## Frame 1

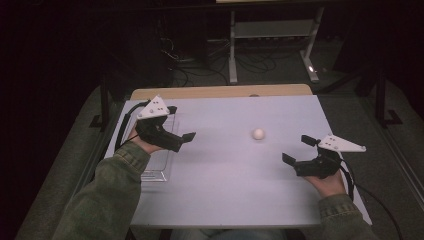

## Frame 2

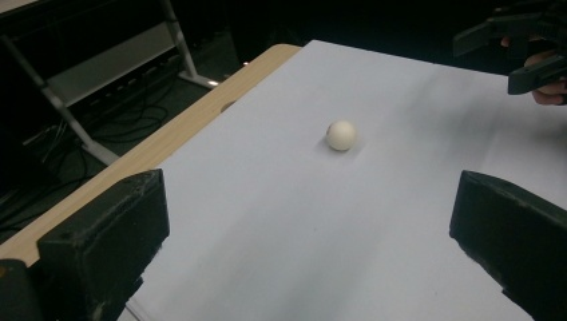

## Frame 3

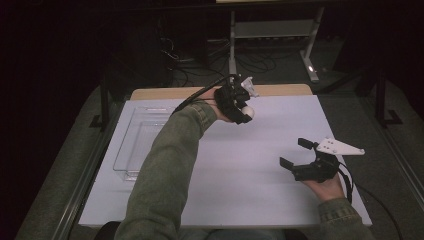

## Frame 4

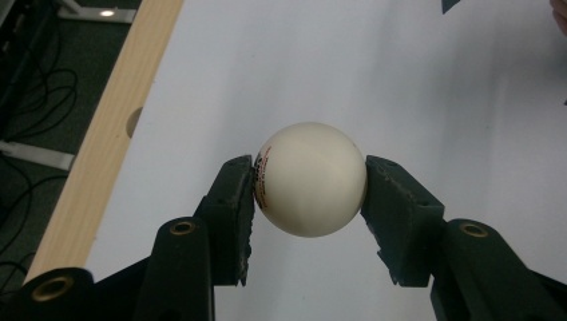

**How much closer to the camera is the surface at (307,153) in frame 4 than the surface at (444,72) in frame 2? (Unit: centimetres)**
40.9

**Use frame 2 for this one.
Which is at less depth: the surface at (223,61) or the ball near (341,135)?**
ball near (341,135)

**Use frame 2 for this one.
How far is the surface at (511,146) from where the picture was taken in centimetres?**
37.0

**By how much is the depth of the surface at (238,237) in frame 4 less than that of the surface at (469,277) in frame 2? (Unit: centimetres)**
19.8

